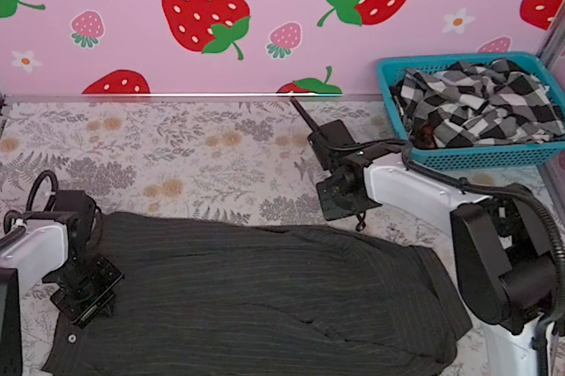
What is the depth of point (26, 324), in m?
0.912
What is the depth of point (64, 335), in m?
0.878
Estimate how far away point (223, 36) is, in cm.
114.7
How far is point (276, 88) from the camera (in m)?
1.262
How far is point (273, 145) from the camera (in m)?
1.152
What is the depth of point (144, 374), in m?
0.849
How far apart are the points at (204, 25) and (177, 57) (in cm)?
9.6
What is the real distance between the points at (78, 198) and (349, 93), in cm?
71.7
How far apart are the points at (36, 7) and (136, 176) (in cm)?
38.7
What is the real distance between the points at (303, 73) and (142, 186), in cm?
43.1
